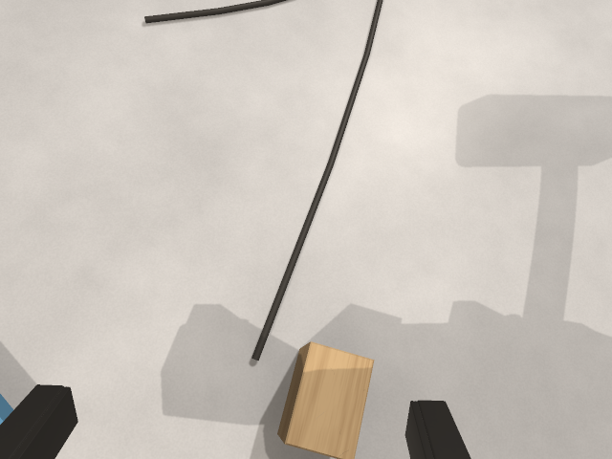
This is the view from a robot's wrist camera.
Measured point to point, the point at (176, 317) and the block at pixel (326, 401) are 7 centimetres apart.
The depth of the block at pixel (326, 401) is 14 centimetres.
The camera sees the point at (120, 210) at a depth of 18 centimetres.
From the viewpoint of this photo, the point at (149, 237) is 18 centimetres away.
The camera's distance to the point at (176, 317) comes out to 17 centimetres.
